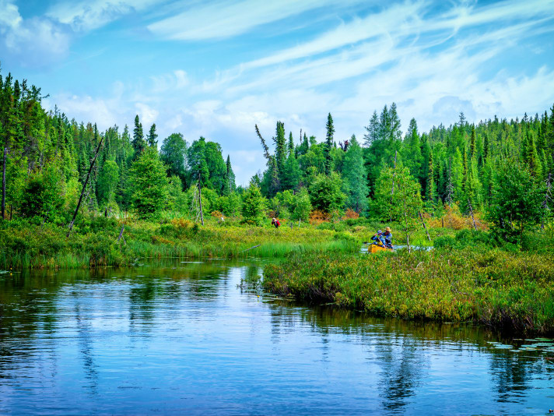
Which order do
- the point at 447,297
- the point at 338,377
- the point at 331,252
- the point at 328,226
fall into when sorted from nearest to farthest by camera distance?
the point at 338,377, the point at 447,297, the point at 331,252, the point at 328,226

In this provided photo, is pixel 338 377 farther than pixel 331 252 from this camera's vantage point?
No

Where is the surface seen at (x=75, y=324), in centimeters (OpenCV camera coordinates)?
(-559, 322, 1422)

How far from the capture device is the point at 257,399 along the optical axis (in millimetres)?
8444

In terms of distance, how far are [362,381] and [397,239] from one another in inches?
1558

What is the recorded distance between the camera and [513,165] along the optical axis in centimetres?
2657

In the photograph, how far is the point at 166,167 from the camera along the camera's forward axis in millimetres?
60385

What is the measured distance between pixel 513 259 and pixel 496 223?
866 cm

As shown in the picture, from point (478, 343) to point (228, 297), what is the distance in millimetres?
9987

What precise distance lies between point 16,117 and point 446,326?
78.1 meters

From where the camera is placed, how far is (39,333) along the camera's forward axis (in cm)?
1292

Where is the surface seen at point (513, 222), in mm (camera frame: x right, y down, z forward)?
(12398, 755, 26466)

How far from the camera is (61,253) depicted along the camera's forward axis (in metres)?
29.1

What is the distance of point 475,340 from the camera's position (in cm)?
1264

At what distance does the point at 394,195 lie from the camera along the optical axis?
109ft

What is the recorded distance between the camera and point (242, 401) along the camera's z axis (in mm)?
8331

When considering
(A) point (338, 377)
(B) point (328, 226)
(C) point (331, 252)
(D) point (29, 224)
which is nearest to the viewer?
(A) point (338, 377)

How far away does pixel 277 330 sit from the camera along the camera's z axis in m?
13.8

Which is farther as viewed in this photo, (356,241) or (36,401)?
(356,241)

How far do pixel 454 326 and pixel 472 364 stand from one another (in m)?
3.95

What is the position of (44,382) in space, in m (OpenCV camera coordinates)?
(-4.14, 3.10, 9.16)

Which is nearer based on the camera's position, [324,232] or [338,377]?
[338,377]

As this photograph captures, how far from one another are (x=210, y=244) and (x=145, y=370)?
96.9 ft
